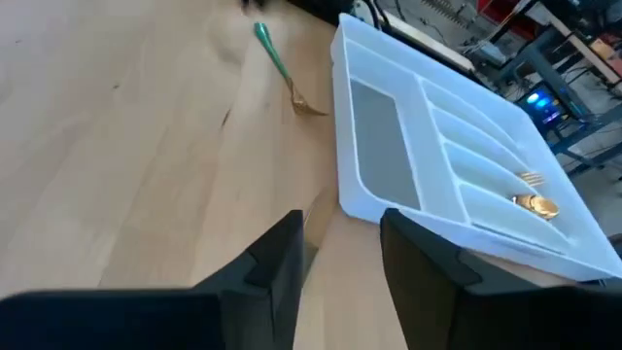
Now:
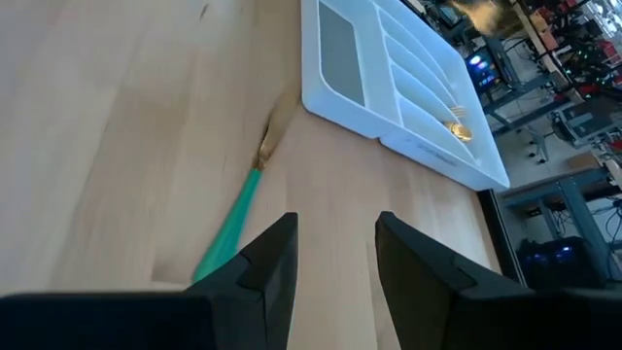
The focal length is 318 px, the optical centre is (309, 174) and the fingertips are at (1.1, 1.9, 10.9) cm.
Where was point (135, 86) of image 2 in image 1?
[137, 224]
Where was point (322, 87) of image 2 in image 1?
[364, 195]
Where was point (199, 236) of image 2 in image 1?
out of view
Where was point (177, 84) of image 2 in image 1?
[190, 209]
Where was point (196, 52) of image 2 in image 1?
[216, 165]
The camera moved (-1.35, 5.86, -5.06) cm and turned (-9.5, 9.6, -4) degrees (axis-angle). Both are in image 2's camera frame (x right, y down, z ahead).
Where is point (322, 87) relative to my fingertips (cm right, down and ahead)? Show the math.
In image 1: (364, 195)
Lens distortion: small
With the camera's turn undone = (364, 195) rotated by (9.5, -9.6, 4) degrees = (310, 144)
Disparity in y = 144 - 87 = 57 px
Pixels from centre = 144 - 174 = -30 px
Depth = (focal length * move down - pixels from centre * move ahead) / disparity = (318 * 5.86 - (-30) * (-5.06)) / 57 = (1863.48 - 151.8) / 57 = 1711.68 / 57 = 30.0 cm
Right of the camera = (x - centre x) * depth / focal length = (322 - 309) * 30.0 / 318 = 1.2 cm
Down from the camera = (y - centre y) * depth / focal length = (87 - 174) * 30.0 / 318 = -8.2 cm
Offset = (right, down, depth) - fingertips = (1.2, -8.2, 30.0) - (1.1, 1.9, 10.9) = (0.1, -10.1, 19.1) cm
Between the fingers? no
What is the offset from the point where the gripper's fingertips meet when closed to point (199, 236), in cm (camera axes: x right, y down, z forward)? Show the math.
In image 1: out of view, so can't triangulate
Depth by eye ≈ 22.0 cm
Right of the camera = (x - centre x) * depth / focal length = (199 - 309) * 22.0 / 318 = -7.6 cm
Down from the camera = (y - centre y) * depth / focal length = (236 - 174) * 22.0 / 318 = 4.3 cm
Offset = (right, down, depth) - fingertips = (-7.6, 4.3, 22.0) - (1.1, 1.9, 10.9) = (-8.7, 2.4, 11.1) cm
Between the fingers? no
